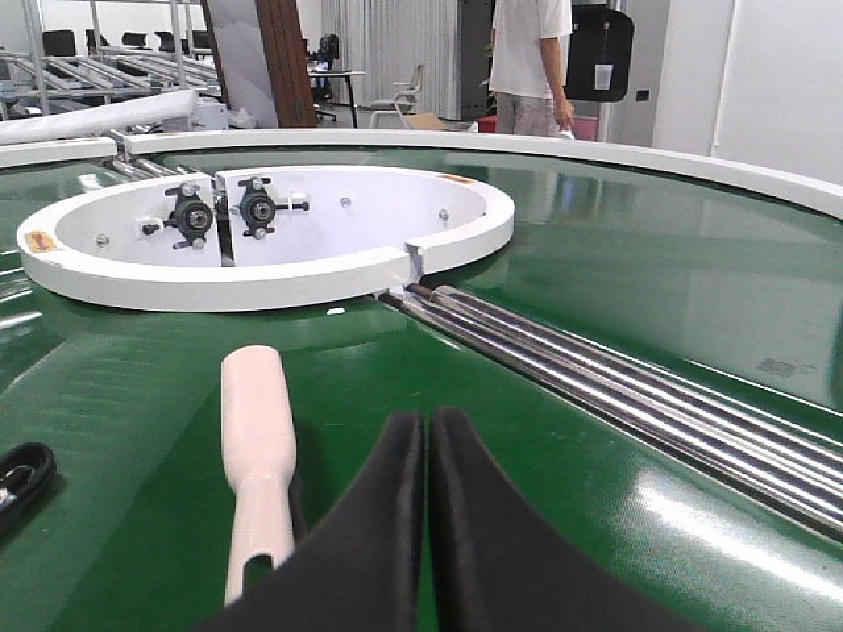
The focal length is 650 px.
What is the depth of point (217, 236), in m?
1.101
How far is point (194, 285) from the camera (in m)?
0.618
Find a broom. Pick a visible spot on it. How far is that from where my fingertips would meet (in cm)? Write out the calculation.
Where the fingertips would meet: pixel (424, 455), depth ≈ 12.0 cm
Broom: pixel (257, 447), depth ≈ 33.1 cm
Ahead = object depth − fingertip depth = 33.1 − 12.0 = 21.1 cm
Right of the fingertips ≈ -8.4 cm
Down from the fingertips ≈ 4.8 cm
Straight-line distance = √(ahead² + right² + down²) = √(21.1² + (-8.4)² + 4.8²) = 23.2 cm
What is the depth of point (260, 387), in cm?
39.0
